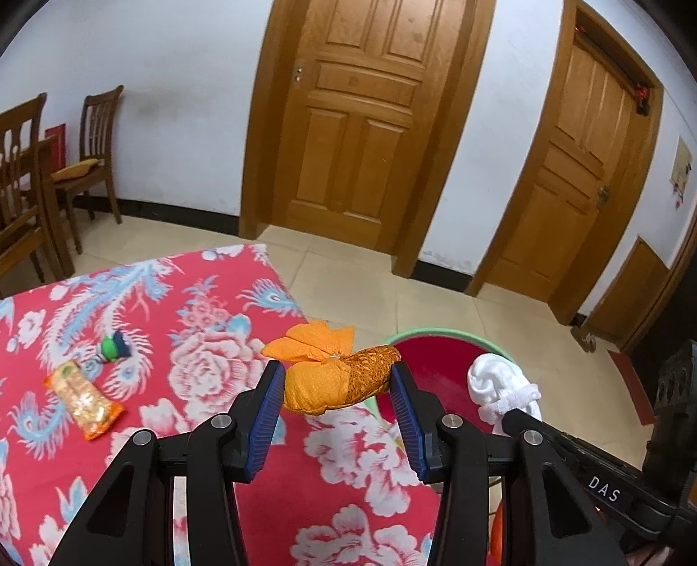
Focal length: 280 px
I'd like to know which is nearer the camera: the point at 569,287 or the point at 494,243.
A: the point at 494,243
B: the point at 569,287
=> A
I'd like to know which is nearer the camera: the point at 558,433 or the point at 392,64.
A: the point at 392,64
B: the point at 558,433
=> B
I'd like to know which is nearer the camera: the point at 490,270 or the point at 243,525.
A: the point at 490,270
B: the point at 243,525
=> B
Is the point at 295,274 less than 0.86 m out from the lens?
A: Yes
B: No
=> B
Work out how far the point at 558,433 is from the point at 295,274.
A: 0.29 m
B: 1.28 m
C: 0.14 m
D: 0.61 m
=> B
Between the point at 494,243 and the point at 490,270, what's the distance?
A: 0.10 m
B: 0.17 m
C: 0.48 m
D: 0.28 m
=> B
